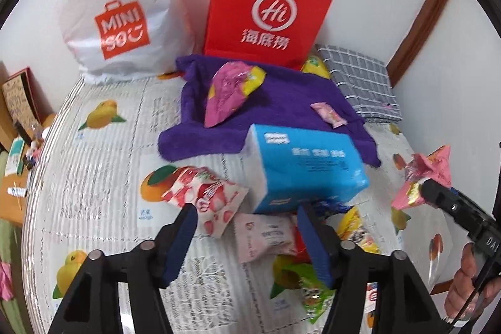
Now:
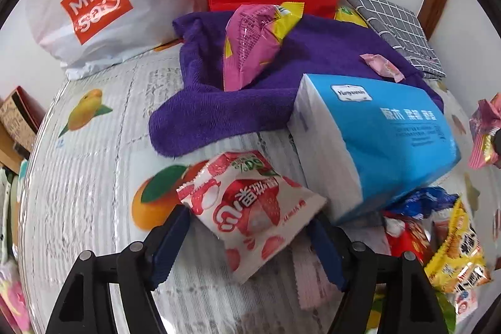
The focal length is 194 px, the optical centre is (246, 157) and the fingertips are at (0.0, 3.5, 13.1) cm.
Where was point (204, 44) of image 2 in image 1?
[196, 88]
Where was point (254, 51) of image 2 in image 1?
[228, 101]
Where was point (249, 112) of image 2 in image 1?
[218, 142]
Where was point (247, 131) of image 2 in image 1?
[216, 152]
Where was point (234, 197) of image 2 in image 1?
[203, 193]
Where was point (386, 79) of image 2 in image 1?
[323, 126]
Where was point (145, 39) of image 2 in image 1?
[153, 68]
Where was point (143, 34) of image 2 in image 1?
[153, 65]
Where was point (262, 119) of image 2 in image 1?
[225, 146]
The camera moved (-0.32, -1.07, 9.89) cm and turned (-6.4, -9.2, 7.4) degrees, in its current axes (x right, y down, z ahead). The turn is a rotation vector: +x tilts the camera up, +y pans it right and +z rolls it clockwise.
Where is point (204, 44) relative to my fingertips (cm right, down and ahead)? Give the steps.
In image 1: (196, 88)
Lens distortion: too large to triangulate
Depth ≈ 17.5 cm
Right of the camera ≈ -4.5 cm
Down from the camera ≈ -12.0 cm
Offset = (right, down, depth) - fingertips = (-4.5, -12.0, 17.5) - (0.0, 3.5, 13.1) = (-4.5, -15.5, 4.4) cm
Would closing now pinch that exact spot? no
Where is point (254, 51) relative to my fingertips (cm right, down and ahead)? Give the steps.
In image 1: (228, 101)
Lens distortion: too large to triangulate
Depth ≈ 15.4 cm
Right of the camera ≈ 0.7 cm
Down from the camera ≈ -9.5 cm
Offset = (right, down, depth) - fingertips = (0.7, -9.5, 15.4) - (0.0, 3.5, 13.1) = (0.7, -13.0, 2.3) cm
Would closing now pinch that exact spot? no
